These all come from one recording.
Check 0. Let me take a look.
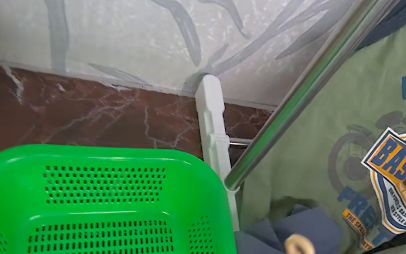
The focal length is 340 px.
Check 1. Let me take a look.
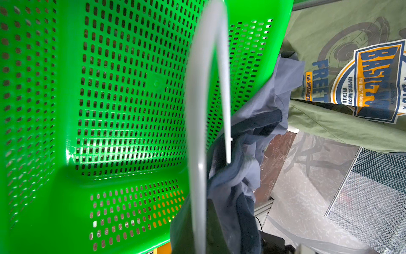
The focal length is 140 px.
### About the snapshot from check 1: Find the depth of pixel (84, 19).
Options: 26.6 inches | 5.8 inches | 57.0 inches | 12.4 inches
5.8 inches

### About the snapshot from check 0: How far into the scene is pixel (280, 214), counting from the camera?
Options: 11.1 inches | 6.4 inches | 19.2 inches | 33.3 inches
19.2 inches

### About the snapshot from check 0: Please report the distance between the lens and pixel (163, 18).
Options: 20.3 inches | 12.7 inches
20.3 inches

